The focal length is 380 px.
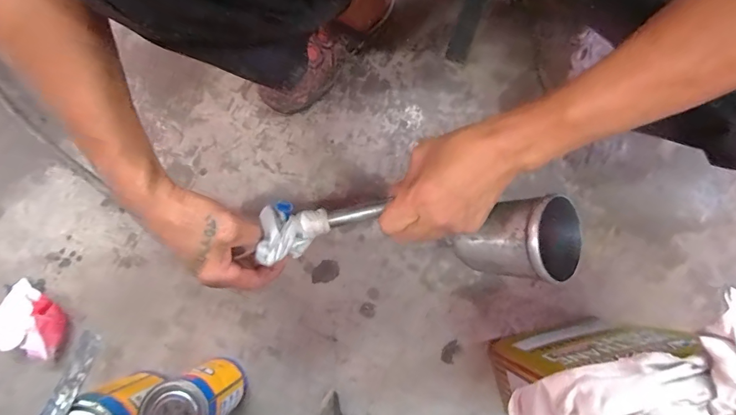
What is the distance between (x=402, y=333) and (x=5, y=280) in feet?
1.845

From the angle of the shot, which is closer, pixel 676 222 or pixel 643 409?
pixel 643 409

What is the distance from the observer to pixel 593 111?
0.951ft

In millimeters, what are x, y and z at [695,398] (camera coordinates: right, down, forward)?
(219, 127, 251)

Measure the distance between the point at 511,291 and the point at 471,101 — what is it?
0.296 metres

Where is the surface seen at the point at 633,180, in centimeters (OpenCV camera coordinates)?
(39.9, -4.1, 56.5)

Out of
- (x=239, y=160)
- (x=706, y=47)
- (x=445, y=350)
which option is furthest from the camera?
(x=239, y=160)

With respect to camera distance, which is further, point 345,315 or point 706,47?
point 345,315

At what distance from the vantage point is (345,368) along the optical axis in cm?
50.8

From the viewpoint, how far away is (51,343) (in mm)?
484

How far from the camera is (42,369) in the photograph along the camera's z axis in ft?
1.685

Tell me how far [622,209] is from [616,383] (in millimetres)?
371

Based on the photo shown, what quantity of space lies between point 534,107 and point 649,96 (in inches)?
3.02

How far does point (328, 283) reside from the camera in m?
0.539

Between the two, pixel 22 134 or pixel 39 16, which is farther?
pixel 22 134

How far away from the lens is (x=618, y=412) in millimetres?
262

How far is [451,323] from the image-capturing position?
52.6 cm

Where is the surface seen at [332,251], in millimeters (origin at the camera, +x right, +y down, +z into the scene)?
(-51, 63, 547)

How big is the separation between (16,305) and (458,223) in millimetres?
587

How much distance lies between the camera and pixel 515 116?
30.7 cm

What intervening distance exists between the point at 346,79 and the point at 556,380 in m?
0.494

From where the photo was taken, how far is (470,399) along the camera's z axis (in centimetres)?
50.3

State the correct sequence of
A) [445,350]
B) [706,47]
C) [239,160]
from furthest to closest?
1. [239,160]
2. [445,350]
3. [706,47]
